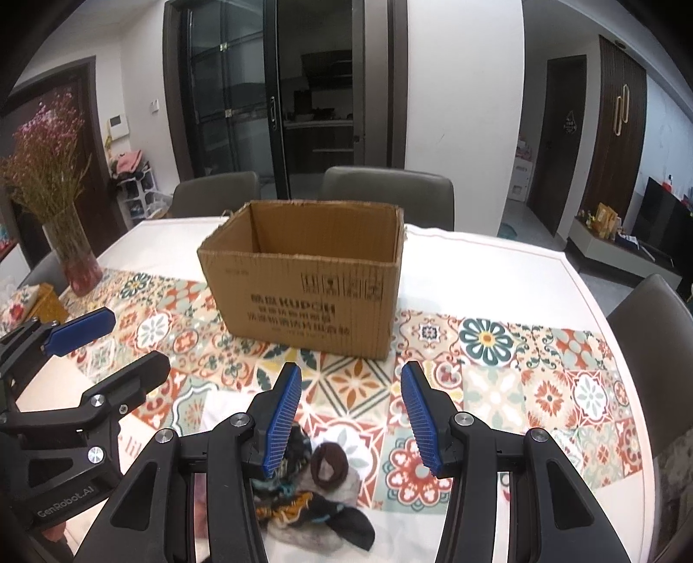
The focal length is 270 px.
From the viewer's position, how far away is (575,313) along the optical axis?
0.388 metres

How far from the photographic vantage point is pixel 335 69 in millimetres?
2455

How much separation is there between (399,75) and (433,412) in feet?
4.656

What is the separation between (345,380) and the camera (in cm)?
31.9

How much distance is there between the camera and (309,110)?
9.681 ft

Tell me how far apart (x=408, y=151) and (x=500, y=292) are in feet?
3.503

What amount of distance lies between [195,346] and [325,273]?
0.254 meters

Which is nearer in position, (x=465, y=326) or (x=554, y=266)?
(x=465, y=326)

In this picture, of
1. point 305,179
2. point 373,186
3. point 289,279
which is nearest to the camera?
point 289,279

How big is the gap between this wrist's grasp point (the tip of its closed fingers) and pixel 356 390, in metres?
0.194

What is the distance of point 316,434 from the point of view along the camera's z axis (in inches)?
10.47

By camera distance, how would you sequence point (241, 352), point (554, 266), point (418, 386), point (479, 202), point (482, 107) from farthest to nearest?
point (479, 202) → point (482, 107) → point (554, 266) → point (241, 352) → point (418, 386)

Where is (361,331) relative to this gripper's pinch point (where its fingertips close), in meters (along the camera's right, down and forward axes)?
(0.012, 0.002, 0.172)

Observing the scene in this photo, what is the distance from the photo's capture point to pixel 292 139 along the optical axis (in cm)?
299.6

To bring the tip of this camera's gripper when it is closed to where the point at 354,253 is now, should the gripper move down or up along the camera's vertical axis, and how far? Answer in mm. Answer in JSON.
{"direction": "up", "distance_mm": 105}

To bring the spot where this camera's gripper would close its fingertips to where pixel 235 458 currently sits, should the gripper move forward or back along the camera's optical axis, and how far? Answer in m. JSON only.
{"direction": "back", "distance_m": 0.070}

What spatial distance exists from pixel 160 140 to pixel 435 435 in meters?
2.221

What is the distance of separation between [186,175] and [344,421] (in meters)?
2.027

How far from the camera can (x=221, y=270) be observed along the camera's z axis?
0.916 feet

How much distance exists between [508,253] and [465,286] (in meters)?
0.207

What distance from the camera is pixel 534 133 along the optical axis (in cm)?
230.9

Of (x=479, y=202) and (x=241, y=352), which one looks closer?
(x=241, y=352)

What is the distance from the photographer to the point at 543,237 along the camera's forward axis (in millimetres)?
2182

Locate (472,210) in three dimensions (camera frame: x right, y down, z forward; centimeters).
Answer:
(67.9, -49.3, 132.7)

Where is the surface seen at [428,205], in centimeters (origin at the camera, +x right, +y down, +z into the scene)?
(20.3, -24.5, 65.1)

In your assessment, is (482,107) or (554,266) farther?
(482,107)

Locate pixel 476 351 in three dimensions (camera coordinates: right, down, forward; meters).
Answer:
(0.178, 0.075, 0.345)
